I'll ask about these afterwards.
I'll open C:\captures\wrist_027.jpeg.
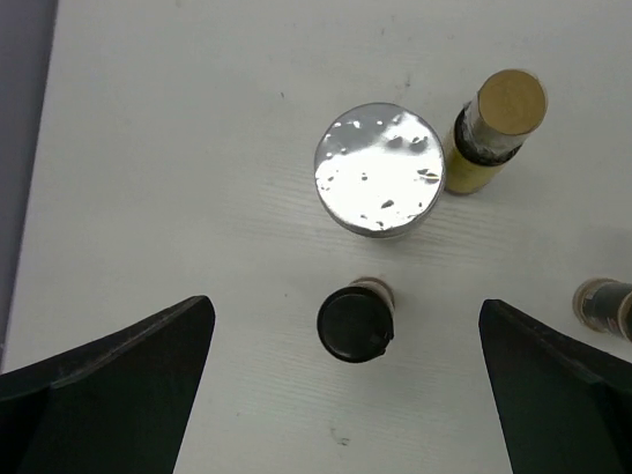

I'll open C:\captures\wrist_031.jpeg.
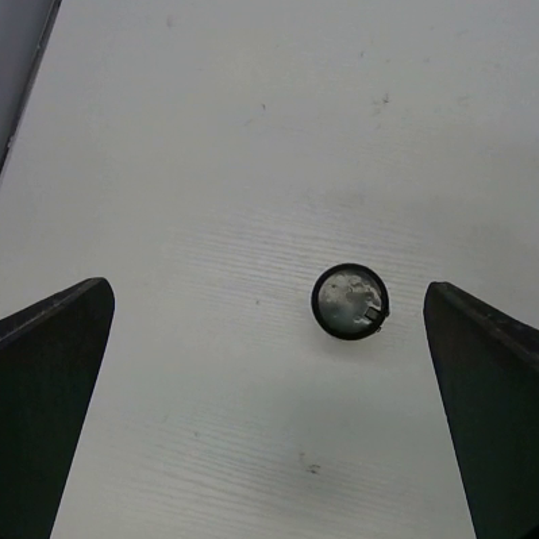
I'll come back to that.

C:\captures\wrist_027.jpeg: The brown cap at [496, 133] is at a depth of 0.189 m.
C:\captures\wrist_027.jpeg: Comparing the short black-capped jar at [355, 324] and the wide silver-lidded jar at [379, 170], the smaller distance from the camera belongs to the wide silver-lidded jar.
